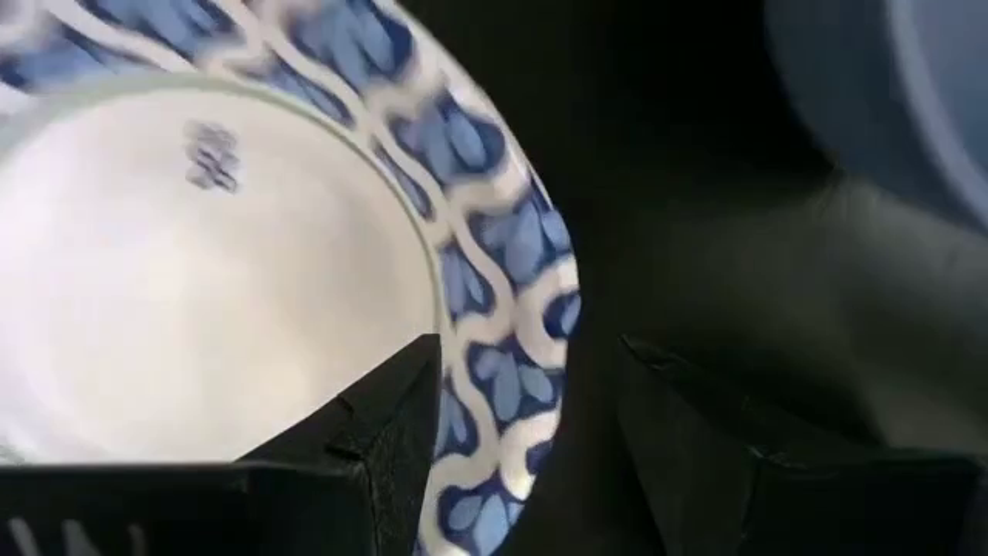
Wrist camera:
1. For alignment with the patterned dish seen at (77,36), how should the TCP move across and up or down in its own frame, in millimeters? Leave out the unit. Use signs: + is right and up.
[-108, 68]
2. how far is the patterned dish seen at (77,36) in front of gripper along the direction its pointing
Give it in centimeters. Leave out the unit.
3.4
